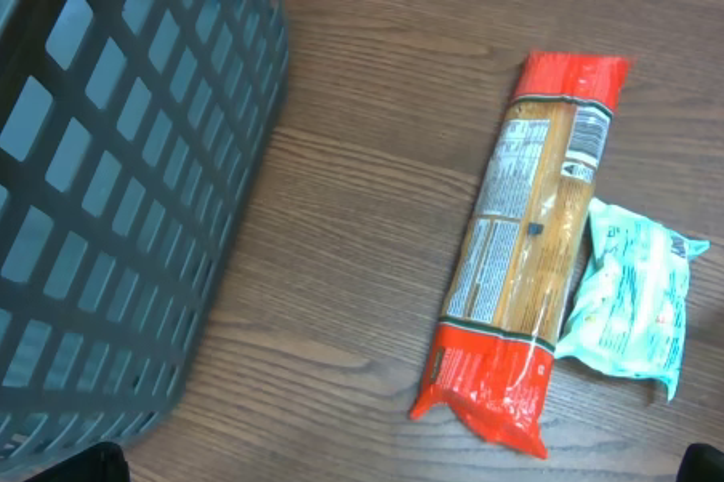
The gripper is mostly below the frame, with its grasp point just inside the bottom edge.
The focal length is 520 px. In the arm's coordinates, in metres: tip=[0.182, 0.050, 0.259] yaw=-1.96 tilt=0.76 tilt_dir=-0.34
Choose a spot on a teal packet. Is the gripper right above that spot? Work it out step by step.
Teal packet: pixel (623, 335)
Going straight down, the gripper lands at: (407, 456)
Gap right in the image ≈ 0.140 m
Gap up in the image ≈ 0.076 m
Image right, in the arm's axes = (cos(yaw), sin(yaw)) = (cos(-1.96), sin(-1.96)) = (-0.379, -0.925)
Image up, in the arm's axes = (-sin(yaw), cos(yaw)) = (0.925, -0.379)
Move = gap right × image right + gap up × image up = 0.140 × (-0.379, -0.925) + 0.076 × (0.925, -0.379) = (0.017, -0.158) m
New position = tip + move = (0.182, 0.050) + (0.017, -0.158) = (0.199, -0.108) m
Distance to move = √(0.017² + (-0.158)²) = 0.159 m
Lined up (within 0.02 m)? 0.159 ≥ 0.02, so no
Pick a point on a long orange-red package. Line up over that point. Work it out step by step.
Long orange-red package: pixel (492, 351)
Going straight down, the gripper lands at: (407, 456)
Gap right in the image ≈ 0.054 m
Gap up in the image ≈ 0.064 m
Image right, in the arm's axes = (cos(yaw), sin(yaw)) = (cos(-1.96), sin(-1.96)) = (-0.379, -0.925)
Image up, in the arm's axes = (-sin(yaw), cos(yaw)) = (0.925, -0.379)
Move = gap right × image right + gap up × image up = 0.054 × (-0.379, -0.925) + 0.064 × (0.925, -0.379) = (0.039, -0.074) m
New position = tip + move = (0.182, 0.050) + (0.039, -0.074) = (0.221, -0.024) m
Distance to move = √(0.039² + (-0.074)²) = 0.084 m
Lined up to begin with (within 0.02 m)? 0.084 ≥ 0.02, so no
